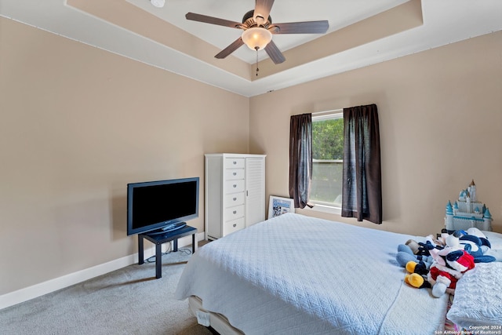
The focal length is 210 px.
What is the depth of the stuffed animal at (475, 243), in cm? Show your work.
Edges: (462, 230), (491, 262)
Physical size ~ 28.6 cm
Apparent size = sqrt((491 - 462)**2 + (262 - 230)**2) = 43 px
Distance = focal length * physical size / apparent size = 210 * 28.6 / 43 = 139.7 cm
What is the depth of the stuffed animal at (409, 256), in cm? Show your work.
Edges: (397, 248), (432, 263)
Physical size ~ 26.0 cm
Apparent size = sqrt((432 - 397)**2 + (263 - 248)**2) = 38 px
Distance = focal length * physical size / apparent size = 210 * 26.0 / 38 = 143.7 cm
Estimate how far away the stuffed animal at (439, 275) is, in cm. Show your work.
Edges: (405, 266), (474, 266)
Physical size ~ 38.9 cm
Apparent size = 474 - 405 = 69 px
Distance = focal length * physical size / apparent size = 210 * 38.9 / 69 = 118.4 cm
